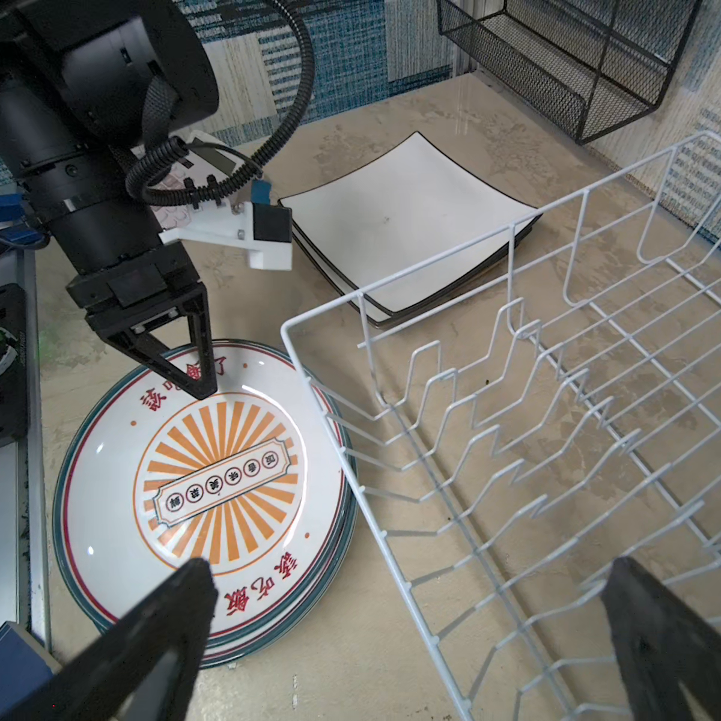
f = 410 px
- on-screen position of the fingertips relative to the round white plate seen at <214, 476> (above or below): below
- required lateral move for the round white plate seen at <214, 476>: left
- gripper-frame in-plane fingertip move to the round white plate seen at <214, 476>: left by 6.1in; down by 5.5in
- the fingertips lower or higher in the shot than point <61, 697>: higher
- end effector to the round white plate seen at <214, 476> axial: 7.5in
